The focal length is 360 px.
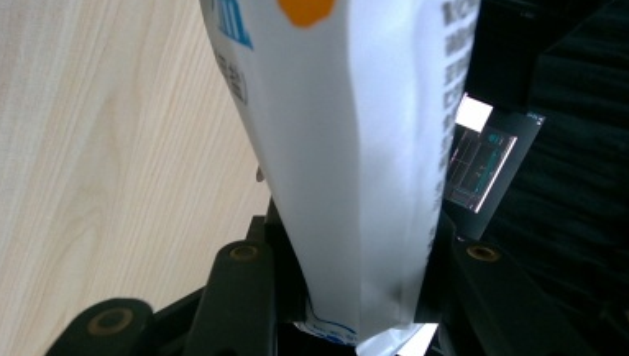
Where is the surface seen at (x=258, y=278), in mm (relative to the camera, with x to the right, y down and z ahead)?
(-10, 18, 65)

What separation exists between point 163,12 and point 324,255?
204 millimetres

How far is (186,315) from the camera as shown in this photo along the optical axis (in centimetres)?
6.8

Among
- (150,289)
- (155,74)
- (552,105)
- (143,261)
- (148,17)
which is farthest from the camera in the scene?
(552,105)

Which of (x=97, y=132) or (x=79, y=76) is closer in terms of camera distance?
(x=79, y=76)

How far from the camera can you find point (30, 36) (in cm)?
15.2

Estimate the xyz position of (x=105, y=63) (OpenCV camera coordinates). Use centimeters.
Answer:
(-11.3, -6.2, 19.0)

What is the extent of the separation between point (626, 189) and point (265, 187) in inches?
75.17

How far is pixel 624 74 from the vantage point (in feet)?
5.062

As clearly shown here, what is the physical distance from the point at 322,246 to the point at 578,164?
2052 mm

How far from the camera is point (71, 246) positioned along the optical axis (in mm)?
223

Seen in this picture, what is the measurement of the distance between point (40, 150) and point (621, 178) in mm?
2147

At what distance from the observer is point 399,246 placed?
6.7 centimetres

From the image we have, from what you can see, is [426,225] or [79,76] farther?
[79,76]

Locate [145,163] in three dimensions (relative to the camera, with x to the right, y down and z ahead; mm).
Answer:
(-120, -11, 253)

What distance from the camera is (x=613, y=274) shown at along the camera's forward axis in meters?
1.761

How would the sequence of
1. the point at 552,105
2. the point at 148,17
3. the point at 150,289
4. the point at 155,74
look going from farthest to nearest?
the point at 552,105
the point at 150,289
the point at 155,74
the point at 148,17

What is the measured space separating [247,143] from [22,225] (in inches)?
8.95

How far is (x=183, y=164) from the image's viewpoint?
295mm

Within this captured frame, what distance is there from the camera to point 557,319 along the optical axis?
0.184 feet

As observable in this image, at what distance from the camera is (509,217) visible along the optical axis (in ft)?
6.025

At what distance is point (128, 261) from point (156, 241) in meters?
0.030

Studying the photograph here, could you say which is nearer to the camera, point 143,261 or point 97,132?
point 97,132
